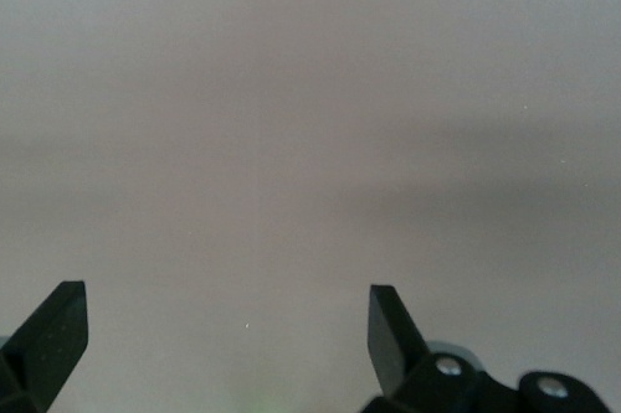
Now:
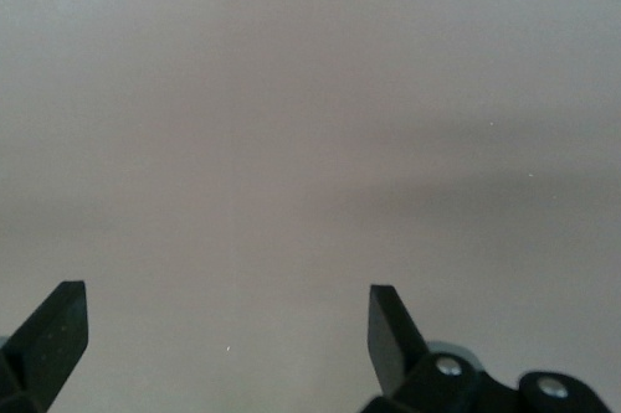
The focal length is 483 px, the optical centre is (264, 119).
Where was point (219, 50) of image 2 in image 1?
[250, 23]
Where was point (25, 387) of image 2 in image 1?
on the gripper
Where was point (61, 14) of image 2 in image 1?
out of view
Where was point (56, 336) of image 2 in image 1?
on the gripper
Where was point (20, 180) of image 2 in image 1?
[45, 149]
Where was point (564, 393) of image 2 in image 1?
on the gripper
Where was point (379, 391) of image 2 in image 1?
on the gripper
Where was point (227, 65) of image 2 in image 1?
[258, 38]
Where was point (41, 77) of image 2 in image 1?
[69, 45]
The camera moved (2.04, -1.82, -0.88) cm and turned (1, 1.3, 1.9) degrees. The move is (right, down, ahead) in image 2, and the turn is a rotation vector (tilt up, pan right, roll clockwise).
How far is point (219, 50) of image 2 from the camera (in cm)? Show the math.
Match in image 1: (250, 23)
Lens distortion: small
Without the rotation = (250, 23) rotated by (-1, -1.3, -1.9) degrees = (236, 32)
Parallax in y = 32 - 50 = -18 px
Pixels from centre = 32 - 119 = -87 px
Depth = (focal length × move down - pixels from centre × move ahead) / parallax = (483 × (-1.82) - (-87) × (-0.88)) / (-18) = (-879.06 - 76.56) / (-18) = -955.62 / (-18) = 53.1 cm
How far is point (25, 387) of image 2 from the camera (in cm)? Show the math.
Match in image 1: it moves with the camera, so can't triangulate
Depth ≈ 11.6 cm
